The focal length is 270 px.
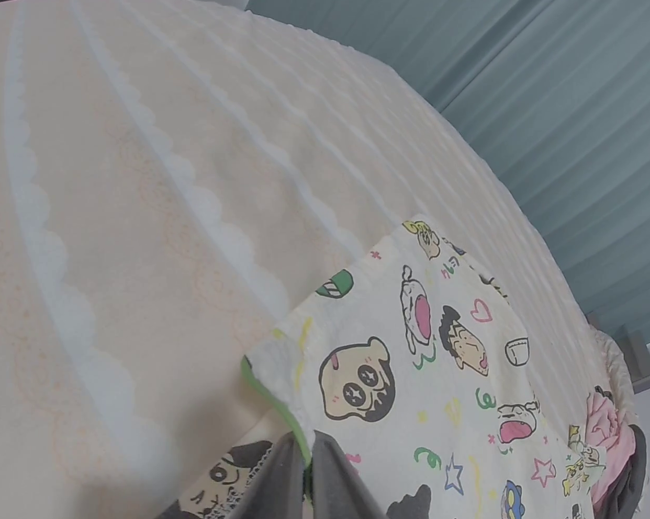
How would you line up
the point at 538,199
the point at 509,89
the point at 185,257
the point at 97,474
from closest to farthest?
the point at 97,474
the point at 185,257
the point at 509,89
the point at 538,199

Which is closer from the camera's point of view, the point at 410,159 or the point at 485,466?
the point at 485,466

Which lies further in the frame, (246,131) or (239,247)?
(246,131)

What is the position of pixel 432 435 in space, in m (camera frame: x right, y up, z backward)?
(0.061, -0.095, -0.126)

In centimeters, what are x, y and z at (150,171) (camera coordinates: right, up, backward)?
(-9.2, 5.0, -12.8)

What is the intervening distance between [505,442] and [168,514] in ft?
0.745

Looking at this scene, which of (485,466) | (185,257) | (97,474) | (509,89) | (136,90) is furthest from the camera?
(509,89)

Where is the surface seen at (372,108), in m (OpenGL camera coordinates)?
(0.080, 0.252, -0.429)

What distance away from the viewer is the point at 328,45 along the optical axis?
0.655 m

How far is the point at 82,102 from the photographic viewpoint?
125mm

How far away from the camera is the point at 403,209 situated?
26.4 cm

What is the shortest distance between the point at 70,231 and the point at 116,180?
3.7cm

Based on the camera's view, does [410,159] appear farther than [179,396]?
Yes

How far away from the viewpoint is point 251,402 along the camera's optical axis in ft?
0.311

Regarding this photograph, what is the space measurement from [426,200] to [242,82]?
0.785 feet

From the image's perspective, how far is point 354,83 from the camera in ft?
1.553

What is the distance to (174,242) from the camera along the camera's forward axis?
115 millimetres

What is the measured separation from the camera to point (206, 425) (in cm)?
8.1

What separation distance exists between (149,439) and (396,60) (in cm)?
166.8

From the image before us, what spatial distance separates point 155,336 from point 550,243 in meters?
1.621

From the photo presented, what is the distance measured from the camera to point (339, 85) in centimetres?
41.1

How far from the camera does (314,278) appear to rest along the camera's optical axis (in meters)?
0.149

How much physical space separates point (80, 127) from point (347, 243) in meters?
0.181
